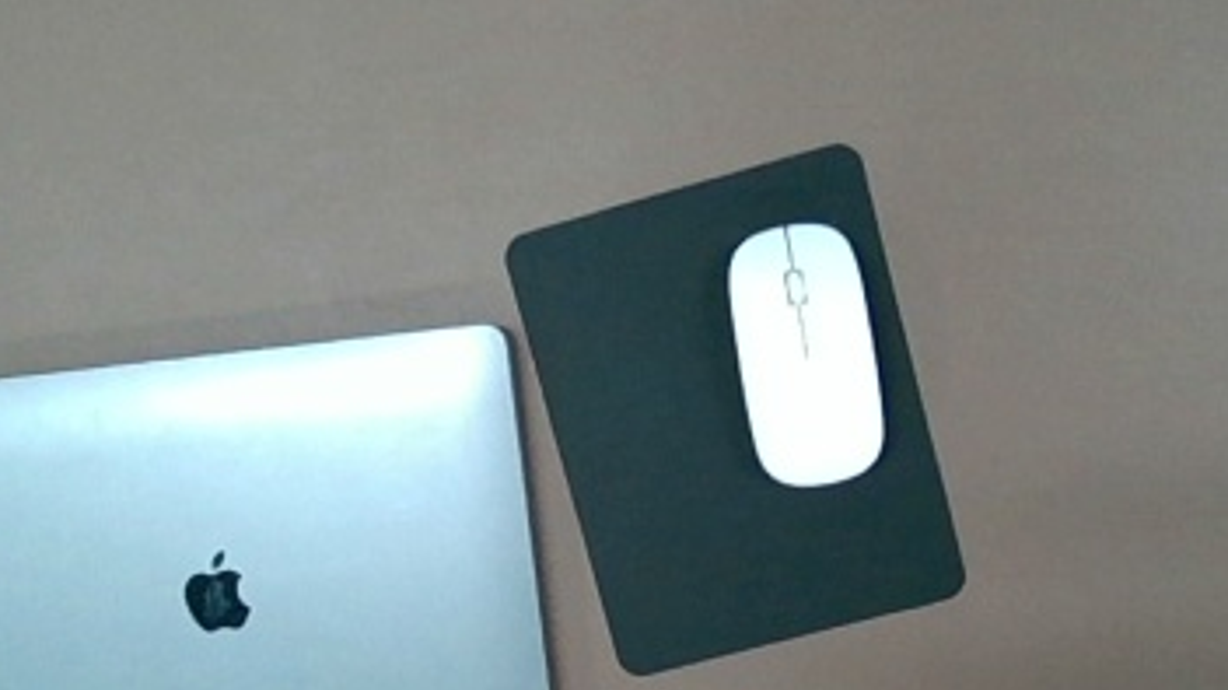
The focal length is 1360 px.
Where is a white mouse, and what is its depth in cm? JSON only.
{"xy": [795, 274], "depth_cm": 57.9}
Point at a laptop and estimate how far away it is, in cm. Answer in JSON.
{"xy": [229, 579], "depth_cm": 63.2}
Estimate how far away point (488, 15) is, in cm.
59.7
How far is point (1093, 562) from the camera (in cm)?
61.6
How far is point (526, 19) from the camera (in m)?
0.60
